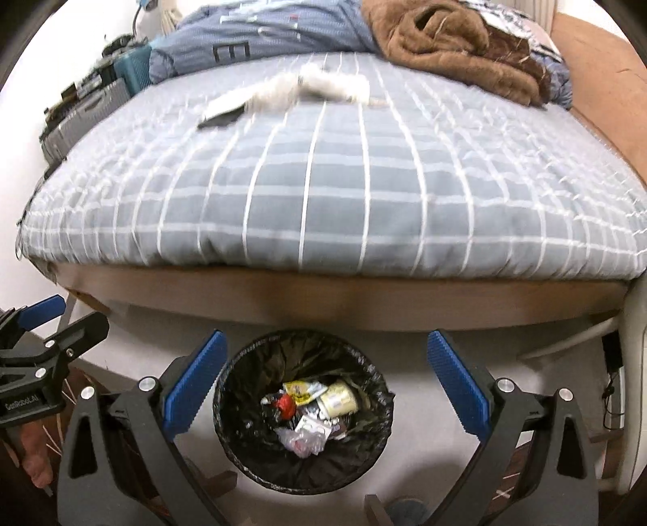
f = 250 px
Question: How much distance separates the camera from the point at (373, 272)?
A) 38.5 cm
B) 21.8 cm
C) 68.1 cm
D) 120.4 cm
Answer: B) 21.8 cm

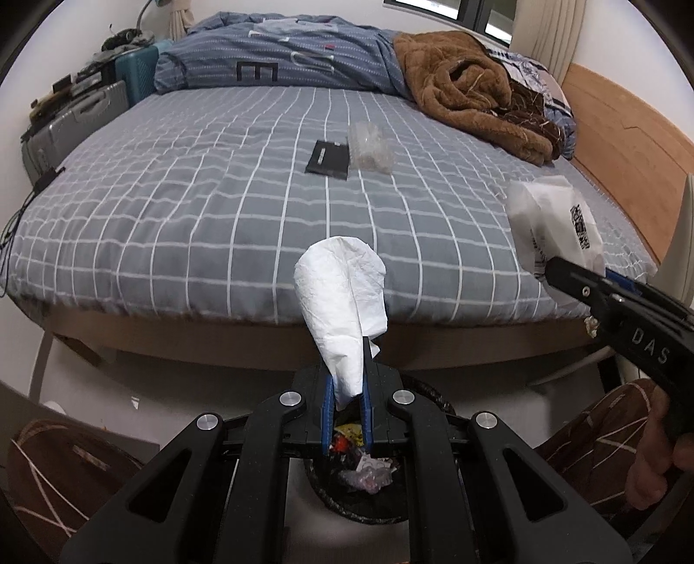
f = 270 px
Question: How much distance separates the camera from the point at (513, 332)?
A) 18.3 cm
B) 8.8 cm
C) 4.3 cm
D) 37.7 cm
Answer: D) 37.7 cm

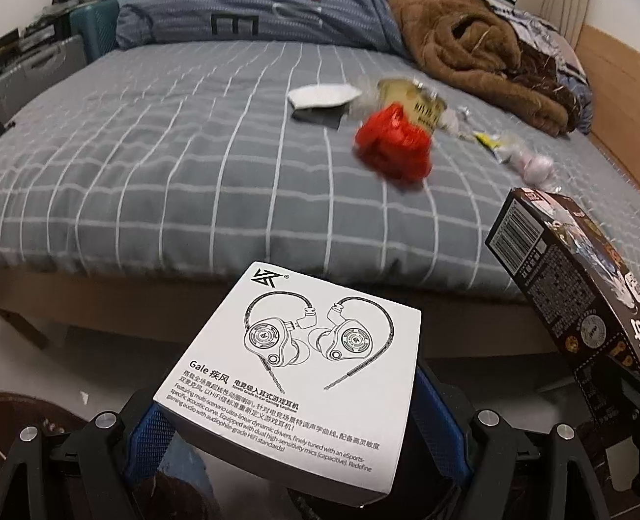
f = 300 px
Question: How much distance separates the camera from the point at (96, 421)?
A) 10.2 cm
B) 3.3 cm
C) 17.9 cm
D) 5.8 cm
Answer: D) 5.8 cm

